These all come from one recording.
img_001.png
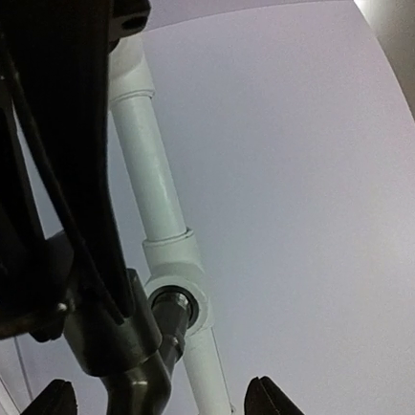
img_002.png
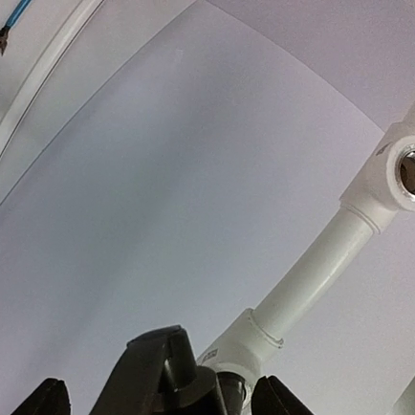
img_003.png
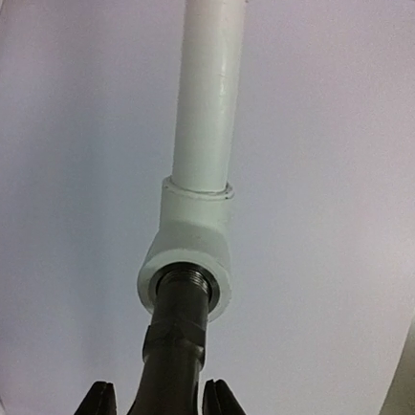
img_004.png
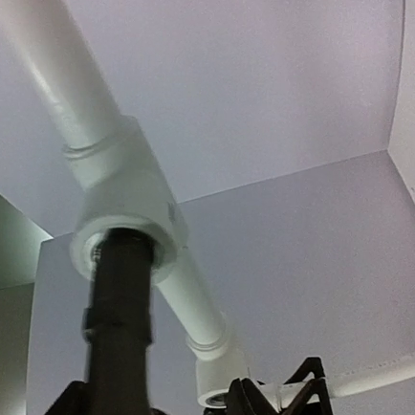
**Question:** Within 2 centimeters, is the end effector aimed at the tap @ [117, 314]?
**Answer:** No.

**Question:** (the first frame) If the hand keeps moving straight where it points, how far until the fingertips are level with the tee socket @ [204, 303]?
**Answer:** Around 8.4 centimeters.

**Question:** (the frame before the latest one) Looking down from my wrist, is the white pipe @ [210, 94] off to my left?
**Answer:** No.

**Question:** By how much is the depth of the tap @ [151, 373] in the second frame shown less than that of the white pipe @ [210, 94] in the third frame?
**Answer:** 4.8 centimeters.

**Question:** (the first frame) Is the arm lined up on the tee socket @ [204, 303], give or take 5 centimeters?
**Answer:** Yes.

